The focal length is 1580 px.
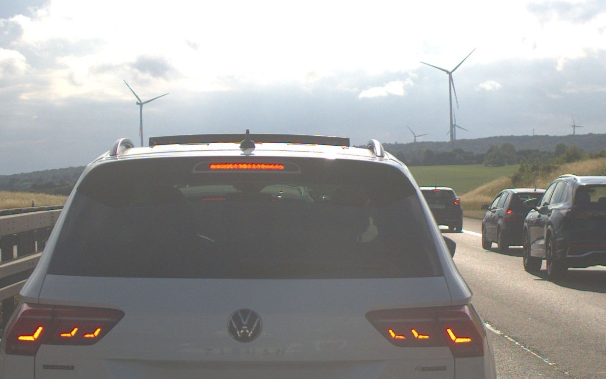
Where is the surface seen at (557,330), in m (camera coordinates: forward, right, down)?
(16.22, 2.61, 1.44)

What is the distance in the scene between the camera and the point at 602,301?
2035 centimetres

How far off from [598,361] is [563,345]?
4.07ft

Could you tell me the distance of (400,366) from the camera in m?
5.04

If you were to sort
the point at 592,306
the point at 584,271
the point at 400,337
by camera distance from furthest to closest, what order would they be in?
the point at 584,271
the point at 592,306
the point at 400,337

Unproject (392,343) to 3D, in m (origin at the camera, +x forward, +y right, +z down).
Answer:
(5.21, 0.29, 0.51)

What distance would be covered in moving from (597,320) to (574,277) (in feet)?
23.2

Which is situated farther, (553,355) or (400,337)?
(553,355)

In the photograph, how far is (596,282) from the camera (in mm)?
24344

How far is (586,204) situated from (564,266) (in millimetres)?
1239

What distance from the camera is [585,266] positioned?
2433 cm

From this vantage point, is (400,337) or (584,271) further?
(584,271)

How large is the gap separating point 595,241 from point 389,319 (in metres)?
19.2

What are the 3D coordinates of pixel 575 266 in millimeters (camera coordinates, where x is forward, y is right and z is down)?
(24251, 4184, 1170)

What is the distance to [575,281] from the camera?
24.4m

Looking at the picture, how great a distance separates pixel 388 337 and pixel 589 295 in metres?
16.7

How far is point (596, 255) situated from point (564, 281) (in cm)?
85

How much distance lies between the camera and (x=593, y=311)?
18.8m

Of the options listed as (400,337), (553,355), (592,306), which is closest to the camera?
(400,337)

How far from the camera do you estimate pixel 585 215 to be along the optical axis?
23922 mm

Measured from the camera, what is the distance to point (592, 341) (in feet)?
49.7

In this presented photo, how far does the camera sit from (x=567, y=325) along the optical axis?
16766 millimetres
